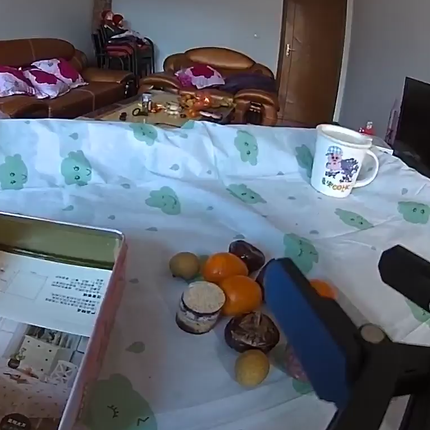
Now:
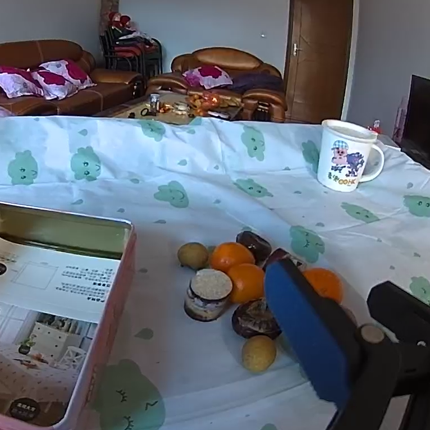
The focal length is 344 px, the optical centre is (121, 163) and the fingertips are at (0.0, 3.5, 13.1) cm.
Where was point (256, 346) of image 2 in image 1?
[249, 360]
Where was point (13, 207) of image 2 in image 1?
[2, 216]
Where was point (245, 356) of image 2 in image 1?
[238, 371]
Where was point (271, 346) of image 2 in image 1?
[264, 360]
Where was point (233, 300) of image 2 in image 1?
[226, 312]
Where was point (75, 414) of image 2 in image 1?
out of view
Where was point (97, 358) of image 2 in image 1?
[88, 374]
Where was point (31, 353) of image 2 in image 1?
[20, 368]
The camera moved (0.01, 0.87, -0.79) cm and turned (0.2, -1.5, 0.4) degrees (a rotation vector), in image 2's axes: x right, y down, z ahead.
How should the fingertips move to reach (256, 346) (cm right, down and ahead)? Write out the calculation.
In image 1: (249, 360)
Lens distortion: too large to triangulate
Depth ~ 19.7 cm
Right of the camera ~ 9.2 cm
Down from the camera ~ 12.5 cm
From the fingertips = (right, down, depth) - fingertips = (9.2, 12.5, 19.7) - (0.0, 3.5, 13.1) = (9.2, 9.0, 6.6) cm
Between the fingers? no
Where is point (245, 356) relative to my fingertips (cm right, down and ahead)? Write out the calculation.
In image 1: (238, 371)
Lens distortion: too large to triangulate
Depth ~ 19.6 cm
Right of the camera ~ 8.5 cm
Down from the camera ~ 13.1 cm
From the fingertips = (right, down, depth) - fingertips = (8.5, 13.1, 19.6) - (0.0, 3.5, 13.1) = (8.5, 9.6, 6.5) cm
Between the fingers? no
